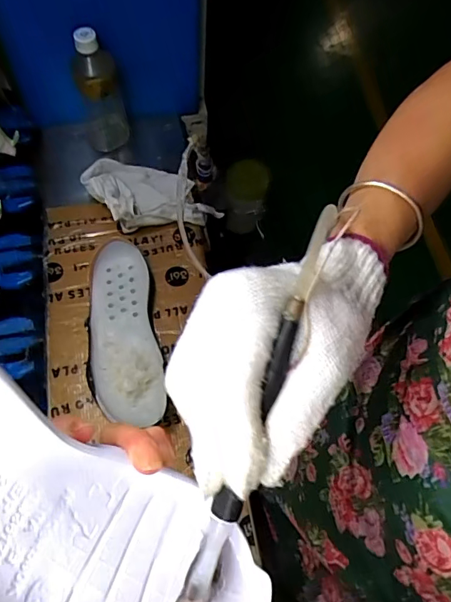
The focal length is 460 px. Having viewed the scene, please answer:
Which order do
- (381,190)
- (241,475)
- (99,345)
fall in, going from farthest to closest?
(99,345), (381,190), (241,475)

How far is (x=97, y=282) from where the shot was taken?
61.9cm

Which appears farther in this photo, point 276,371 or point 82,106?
point 82,106

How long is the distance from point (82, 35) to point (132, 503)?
1.899 feet

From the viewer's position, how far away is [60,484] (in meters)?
0.19

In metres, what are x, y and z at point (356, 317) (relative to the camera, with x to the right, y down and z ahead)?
(0.067, 0.008, 0.236)

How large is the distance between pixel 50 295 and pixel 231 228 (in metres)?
0.36

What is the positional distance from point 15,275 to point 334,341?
58.6 centimetres

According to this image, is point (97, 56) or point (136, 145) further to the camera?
point (136, 145)

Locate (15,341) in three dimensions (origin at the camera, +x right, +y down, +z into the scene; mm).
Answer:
(-293, 56, 624)

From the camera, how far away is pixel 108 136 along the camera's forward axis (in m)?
0.72

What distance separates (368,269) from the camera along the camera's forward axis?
10.29 inches

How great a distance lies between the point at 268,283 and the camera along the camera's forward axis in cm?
21.6

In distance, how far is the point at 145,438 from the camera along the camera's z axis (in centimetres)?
21.8

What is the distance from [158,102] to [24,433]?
26.74 inches

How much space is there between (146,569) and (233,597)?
2.04 inches

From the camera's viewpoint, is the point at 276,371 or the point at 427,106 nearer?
the point at 276,371

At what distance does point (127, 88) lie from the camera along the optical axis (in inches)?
26.67

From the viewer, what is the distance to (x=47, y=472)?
0.19 metres

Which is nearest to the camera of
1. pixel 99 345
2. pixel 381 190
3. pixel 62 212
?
pixel 381 190

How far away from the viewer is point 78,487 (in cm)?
20.0

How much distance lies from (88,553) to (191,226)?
0.53 meters

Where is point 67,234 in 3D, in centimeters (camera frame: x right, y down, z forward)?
(-23.3, -9.7, 66.5)
